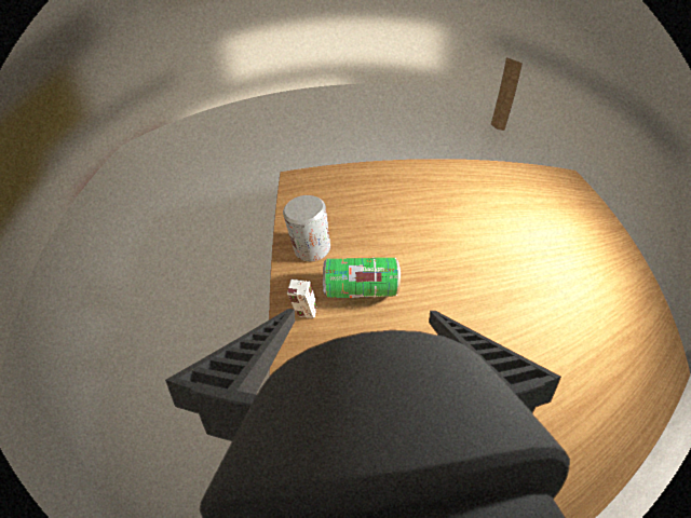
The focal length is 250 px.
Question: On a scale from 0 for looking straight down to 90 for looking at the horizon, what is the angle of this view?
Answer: approx. 37 deg

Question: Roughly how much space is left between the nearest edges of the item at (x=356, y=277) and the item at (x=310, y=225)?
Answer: approx. 3.4 centimeters

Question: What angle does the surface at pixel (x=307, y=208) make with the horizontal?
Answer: approx. 0 deg

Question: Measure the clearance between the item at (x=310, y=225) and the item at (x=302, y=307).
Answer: approx. 8.9 centimeters

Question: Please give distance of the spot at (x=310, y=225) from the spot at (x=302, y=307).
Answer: approx. 13.1 centimeters

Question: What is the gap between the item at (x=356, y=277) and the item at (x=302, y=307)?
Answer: approx. 1.7 centimeters

